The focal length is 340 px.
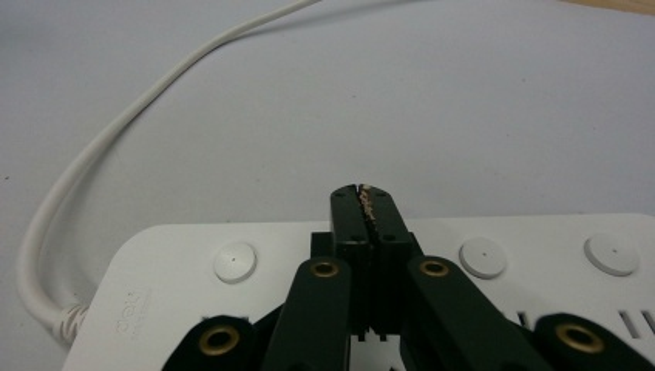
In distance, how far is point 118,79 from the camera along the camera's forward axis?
0.245 metres

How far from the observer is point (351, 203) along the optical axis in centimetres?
9.2

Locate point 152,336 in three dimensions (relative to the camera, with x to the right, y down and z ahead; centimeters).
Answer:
(-5.3, 4.6, 10.0)

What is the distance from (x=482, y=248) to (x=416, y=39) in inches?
7.90

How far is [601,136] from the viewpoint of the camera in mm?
185

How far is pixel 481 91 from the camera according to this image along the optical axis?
215 millimetres

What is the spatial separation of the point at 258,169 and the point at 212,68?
0.112m

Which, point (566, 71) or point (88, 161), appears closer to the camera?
point (88, 161)

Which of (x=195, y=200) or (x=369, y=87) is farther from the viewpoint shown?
(x=369, y=87)

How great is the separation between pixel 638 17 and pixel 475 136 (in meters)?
0.205

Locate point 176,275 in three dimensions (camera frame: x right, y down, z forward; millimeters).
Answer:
(-51, 31, 114)

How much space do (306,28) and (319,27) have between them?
0.41 inches

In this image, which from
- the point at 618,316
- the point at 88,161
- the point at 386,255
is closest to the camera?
the point at 386,255

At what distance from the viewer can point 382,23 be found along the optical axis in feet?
0.910

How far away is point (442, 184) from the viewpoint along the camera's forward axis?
0.557 ft

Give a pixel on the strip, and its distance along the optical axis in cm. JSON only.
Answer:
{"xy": [176, 302], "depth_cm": 10.7}

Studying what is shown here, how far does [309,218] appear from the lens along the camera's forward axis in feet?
0.528

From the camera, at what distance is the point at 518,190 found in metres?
0.165
